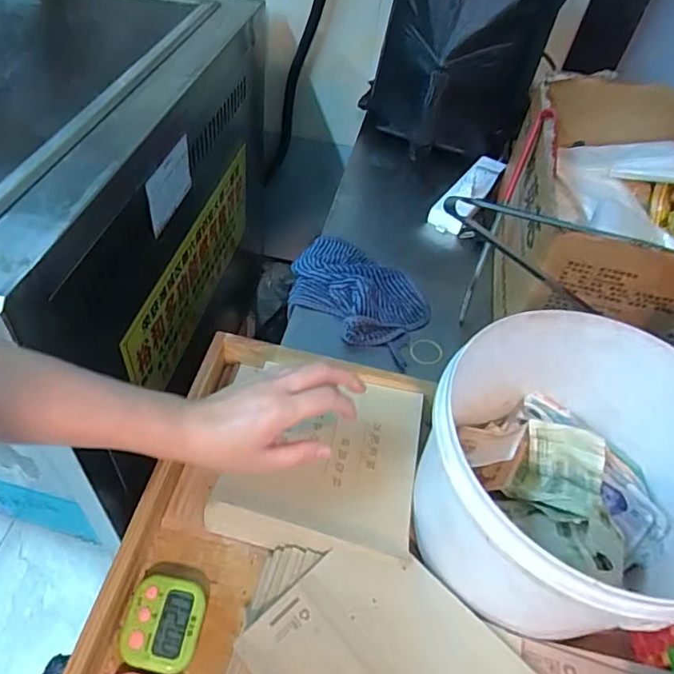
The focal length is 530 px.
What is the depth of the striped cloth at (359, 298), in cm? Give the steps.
Edges: (302, 251), (420, 329)
Real size ≈ 18.7 cm
Apparent size = √((420 - 302)² + (329 - 251)²) = 141 px
Distance from the camera = focal length × real size / apparent size = 530 × 18.7 / 141 = 70.3 cm
